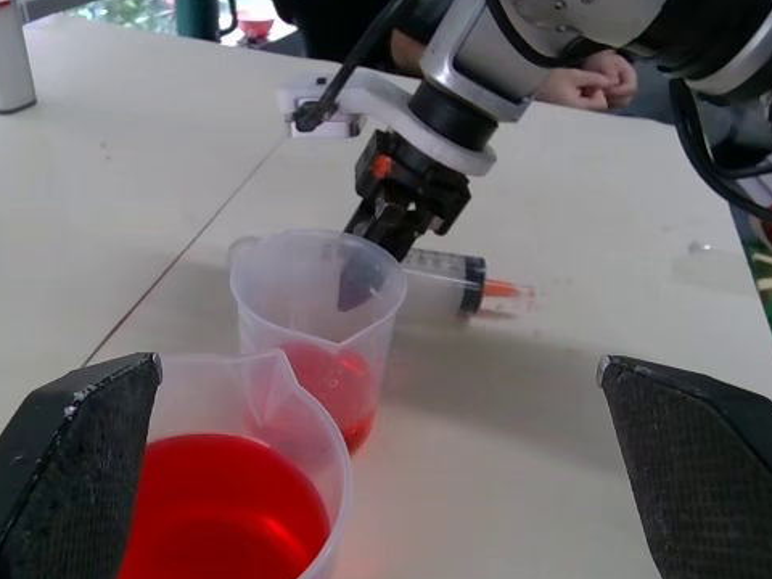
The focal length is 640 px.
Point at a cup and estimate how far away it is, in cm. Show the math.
Position in the image: (338, 317)
Edges: (239, 316), (388, 352)
Size in the image = √((388 − 239)² + (352 − 316)²) = 153 px
True size ≈ 6.7 cm
Depth = focal length × true size ÷ size in the image = 640 × 6.7 ÷ 153 = 28.0 cm
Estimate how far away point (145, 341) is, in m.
0.355
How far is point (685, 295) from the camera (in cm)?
43.2
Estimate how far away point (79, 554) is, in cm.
7.0
